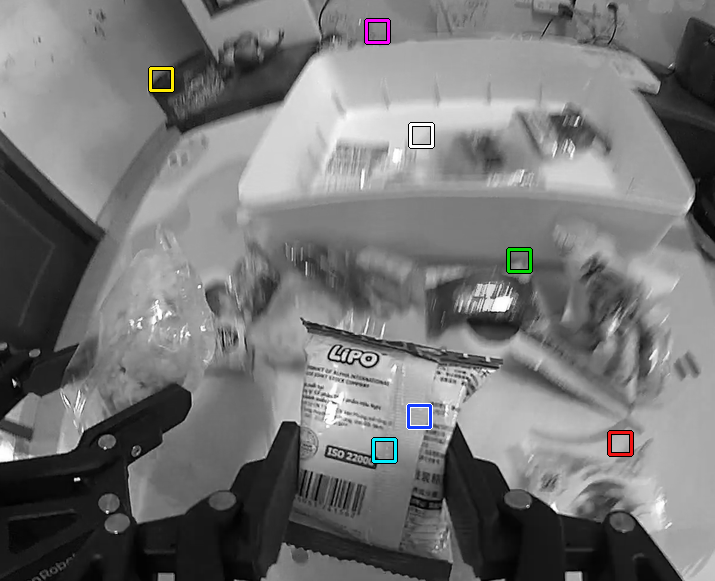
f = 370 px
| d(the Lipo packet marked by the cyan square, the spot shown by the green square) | 20 centimetres |
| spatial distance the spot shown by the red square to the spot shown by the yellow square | 150 centimetres |
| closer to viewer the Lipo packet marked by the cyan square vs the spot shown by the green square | the Lipo packet marked by the cyan square |
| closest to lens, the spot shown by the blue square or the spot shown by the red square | the spot shown by the blue square |
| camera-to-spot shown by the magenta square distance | 118 centimetres |
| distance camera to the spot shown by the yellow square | 102 centimetres |
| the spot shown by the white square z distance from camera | 36 centimetres |
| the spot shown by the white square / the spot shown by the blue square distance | 34 centimetres |
